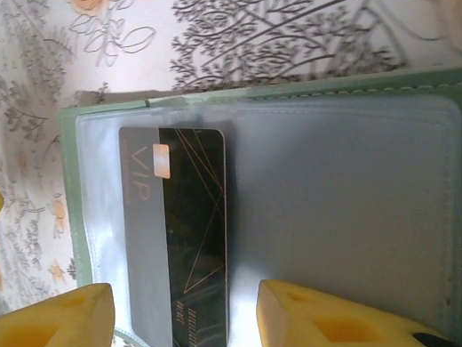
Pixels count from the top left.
how far forward must the claw go to be level with the card
(A) 0.06 meters
(B) 0.10 meters
(C) 0.17 meters
(D) 0.03 meters
(D)
How far should you strafe to line up with the grey-green folding wallet?
(A) left by 0.03 meters
(B) right by 0.03 meters
(B)
Gripper needs to face the card. What's the shift across and up/down?
(A) left by 0.00 meters; down by 0.02 meters
(B) left by 0.00 meters; up by 0.02 meters
(B)
Using the camera on my hand, how far up or down is the grey-green folding wallet from where I point?
(A) down by 0.03 meters
(B) up by 0.03 meters
(B)
